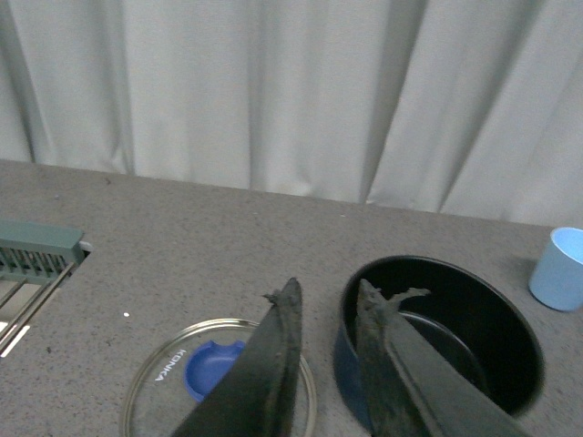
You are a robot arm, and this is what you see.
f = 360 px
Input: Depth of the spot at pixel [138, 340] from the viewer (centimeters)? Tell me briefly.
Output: I'd estimate 37.4 centimeters.
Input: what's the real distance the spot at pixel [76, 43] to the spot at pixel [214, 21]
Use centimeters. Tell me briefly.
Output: Close to 20.5 centimeters.
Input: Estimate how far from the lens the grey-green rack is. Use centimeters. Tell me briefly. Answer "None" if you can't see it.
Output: I'd estimate 48.7 centimeters.
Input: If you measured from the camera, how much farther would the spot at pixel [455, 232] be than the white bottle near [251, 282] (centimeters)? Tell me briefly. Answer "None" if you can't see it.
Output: None
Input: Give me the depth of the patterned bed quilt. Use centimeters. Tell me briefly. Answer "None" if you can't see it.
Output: None
